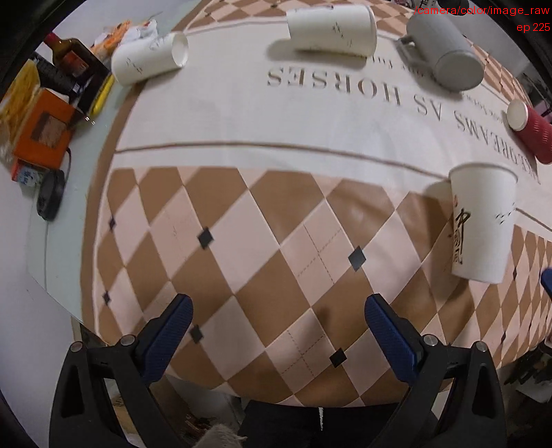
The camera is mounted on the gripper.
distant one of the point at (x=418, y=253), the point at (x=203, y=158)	the point at (x=203, y=158)
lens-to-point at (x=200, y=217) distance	17 centimetres
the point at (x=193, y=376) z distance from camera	15 centimetres
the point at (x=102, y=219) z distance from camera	18 centimetres
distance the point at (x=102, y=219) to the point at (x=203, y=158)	14 centimetres
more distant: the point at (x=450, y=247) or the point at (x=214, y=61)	the point at (x=214, y=61)
